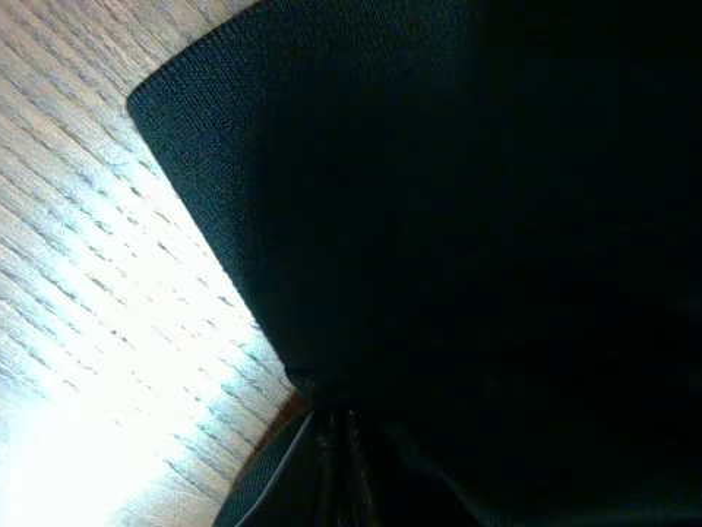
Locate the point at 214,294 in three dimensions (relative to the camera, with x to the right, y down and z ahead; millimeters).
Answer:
(-32, 7, 109)

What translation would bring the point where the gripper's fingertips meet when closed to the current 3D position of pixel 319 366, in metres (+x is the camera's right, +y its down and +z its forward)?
(-0.004, -0.010, 0.015)

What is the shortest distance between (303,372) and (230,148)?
5.3 cm

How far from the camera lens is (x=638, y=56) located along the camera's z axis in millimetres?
86

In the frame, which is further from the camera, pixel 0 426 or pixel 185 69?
pixel 0 426

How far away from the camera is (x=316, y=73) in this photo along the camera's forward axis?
3.47 inches

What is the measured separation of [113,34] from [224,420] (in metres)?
0.092

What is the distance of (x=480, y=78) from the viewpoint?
0.088 meters

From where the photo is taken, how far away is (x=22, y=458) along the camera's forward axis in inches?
5.03

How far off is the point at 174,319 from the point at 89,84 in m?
0.053

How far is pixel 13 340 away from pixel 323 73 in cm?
9.8

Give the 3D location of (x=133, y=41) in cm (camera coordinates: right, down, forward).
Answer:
(-4.2, -4.2, 9.0)

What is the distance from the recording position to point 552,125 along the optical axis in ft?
0.299

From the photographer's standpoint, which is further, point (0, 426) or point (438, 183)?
point (0, 426)

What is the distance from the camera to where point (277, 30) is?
86 mm

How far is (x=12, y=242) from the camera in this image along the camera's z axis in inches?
4.11

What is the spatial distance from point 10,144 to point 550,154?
0.361ft

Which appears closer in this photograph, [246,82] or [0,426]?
[246,82]

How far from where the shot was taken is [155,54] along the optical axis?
0.090 metres

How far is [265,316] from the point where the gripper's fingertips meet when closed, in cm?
3.1

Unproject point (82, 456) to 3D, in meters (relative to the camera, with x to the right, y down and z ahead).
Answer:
(-0.073, 0.053, 0.127)

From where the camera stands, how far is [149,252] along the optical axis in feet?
0.346

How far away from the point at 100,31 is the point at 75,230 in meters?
0.042

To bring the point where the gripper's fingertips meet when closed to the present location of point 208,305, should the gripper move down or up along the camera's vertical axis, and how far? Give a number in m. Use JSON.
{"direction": "up", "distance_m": 0.024}

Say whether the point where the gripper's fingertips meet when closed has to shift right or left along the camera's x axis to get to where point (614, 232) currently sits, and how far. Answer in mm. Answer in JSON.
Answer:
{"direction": "right", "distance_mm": 58}
